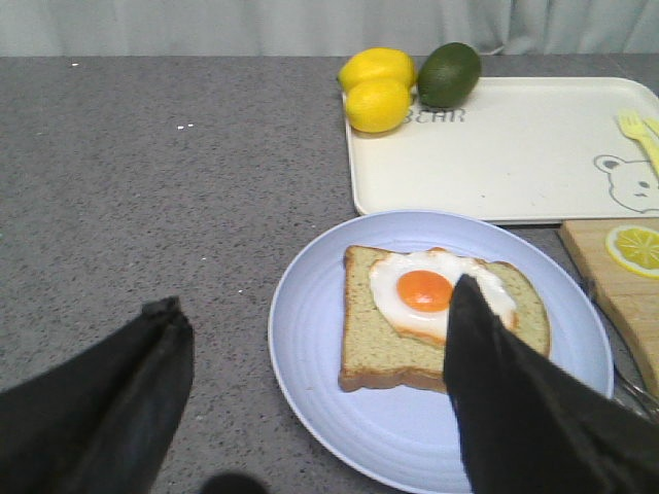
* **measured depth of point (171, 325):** 9 cm
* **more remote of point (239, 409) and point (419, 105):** point (419, 105)
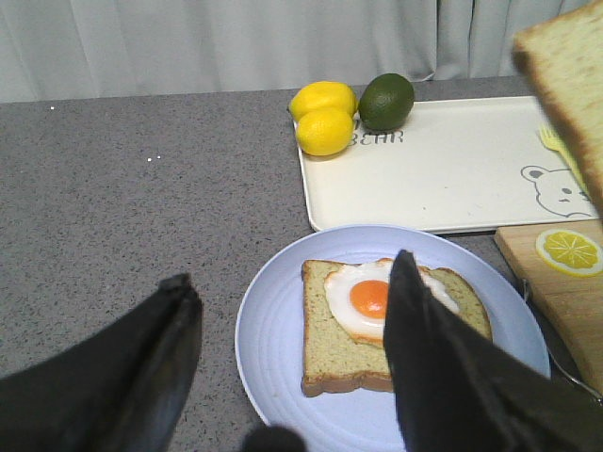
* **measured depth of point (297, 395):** 33 cm
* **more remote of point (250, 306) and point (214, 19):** point (214, 19)
